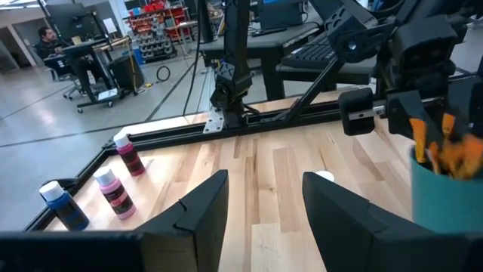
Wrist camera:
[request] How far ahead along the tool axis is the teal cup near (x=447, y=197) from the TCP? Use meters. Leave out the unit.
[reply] 0.092
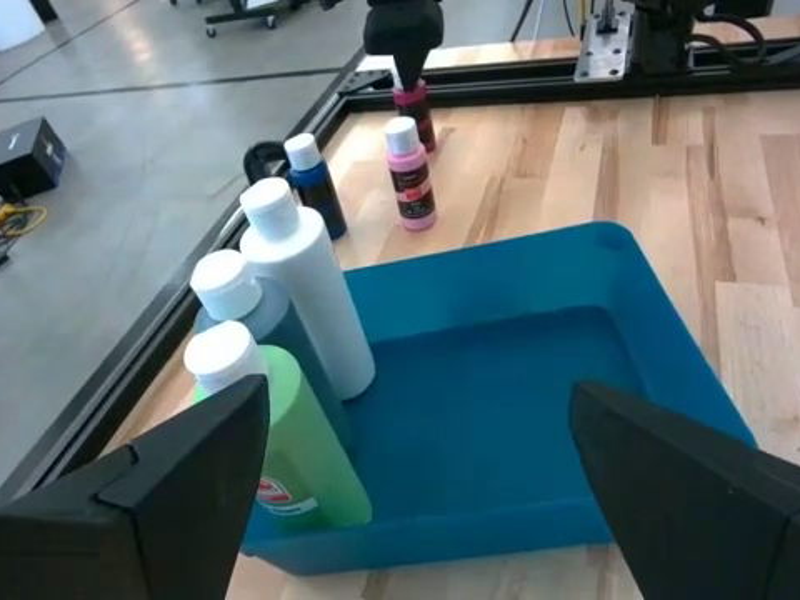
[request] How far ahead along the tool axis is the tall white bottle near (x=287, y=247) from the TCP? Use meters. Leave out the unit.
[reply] 0.187
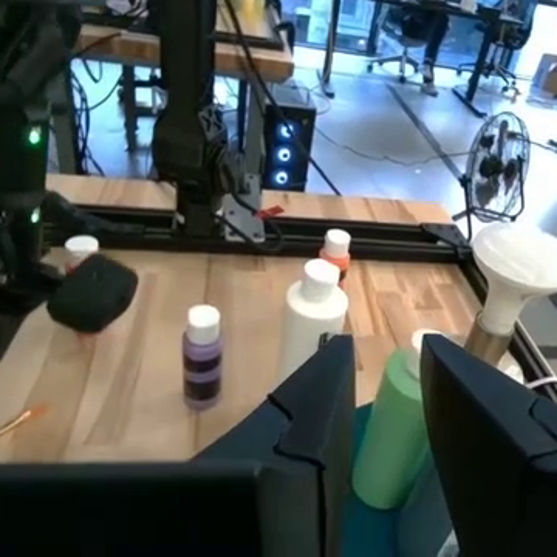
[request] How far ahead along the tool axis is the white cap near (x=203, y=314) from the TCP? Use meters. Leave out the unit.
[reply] 0.274
